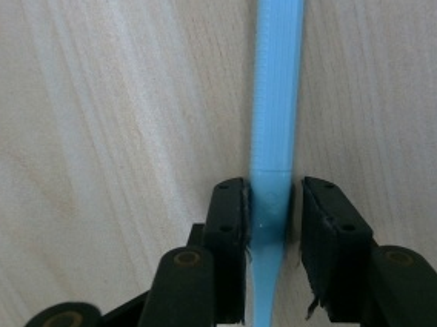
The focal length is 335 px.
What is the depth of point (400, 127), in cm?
10.6
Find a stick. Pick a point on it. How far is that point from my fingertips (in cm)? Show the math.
Where the fingertips would meet: pixel (275, 203), depth ≈ 11.4 cm
Stick: pixel (275, 112), depth ≈ 8.6 cm
Ahead = object depth − fingertip depth = 8.6 − 11.4 = -2.8 cm
Right of the fingertips ≈ -0.2 cm
Down from the fingertips ≈ -2.5 cm
Distance = √(ahead² + right² + down²) = √((-2.8)² + (-0.2)² + (-2.5)²) = 3.8 cm
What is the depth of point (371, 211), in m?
0.113
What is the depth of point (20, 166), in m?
0.107
